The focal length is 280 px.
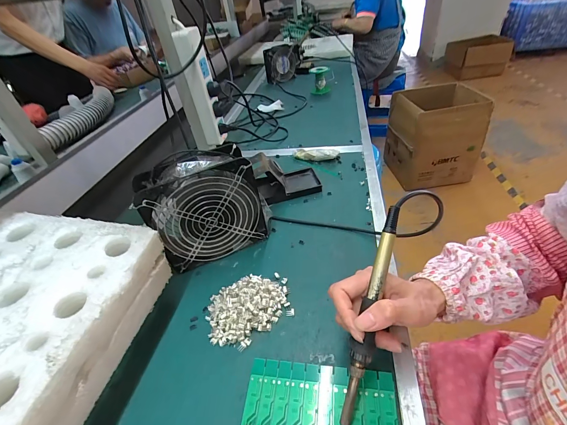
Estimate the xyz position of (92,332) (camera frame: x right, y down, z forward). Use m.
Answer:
(-0.163, 0.103, 0.239)

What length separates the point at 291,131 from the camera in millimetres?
827

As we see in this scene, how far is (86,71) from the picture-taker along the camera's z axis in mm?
1202

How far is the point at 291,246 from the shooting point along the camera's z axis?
1.407ft

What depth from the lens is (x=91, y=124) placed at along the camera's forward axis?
0.977 m

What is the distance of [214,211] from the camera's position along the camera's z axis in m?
0.377

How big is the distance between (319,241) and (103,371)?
0.978 feet

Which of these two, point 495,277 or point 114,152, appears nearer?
point 495,277

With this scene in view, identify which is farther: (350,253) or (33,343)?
(350,253)

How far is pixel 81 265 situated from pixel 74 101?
113.6 cm

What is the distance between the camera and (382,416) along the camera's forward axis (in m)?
0.248

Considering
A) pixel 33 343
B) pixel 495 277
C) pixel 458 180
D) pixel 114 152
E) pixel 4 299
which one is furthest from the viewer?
pixel 458 180

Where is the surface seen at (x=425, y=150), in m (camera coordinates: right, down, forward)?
(0.777, -0.338, 1.531)

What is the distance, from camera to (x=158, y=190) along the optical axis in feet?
1.095

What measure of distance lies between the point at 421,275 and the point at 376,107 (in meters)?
2.210

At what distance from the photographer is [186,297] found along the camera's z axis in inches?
15.02

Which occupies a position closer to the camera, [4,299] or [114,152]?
[4,299]

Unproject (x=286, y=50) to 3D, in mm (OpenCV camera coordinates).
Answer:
(12, -635, 1090)

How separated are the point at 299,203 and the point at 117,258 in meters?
0.304

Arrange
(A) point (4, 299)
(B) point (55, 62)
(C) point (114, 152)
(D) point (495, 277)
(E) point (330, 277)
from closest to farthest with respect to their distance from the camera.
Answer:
(A) point (4, 299) < (D) point (495, 277) < (E) point (330, 277) < (C) point (114, 152) < (B) point (55, 62)

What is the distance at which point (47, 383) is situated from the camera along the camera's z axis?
7.98 inches

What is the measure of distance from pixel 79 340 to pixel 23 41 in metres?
1.458

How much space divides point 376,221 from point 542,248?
19.7cm
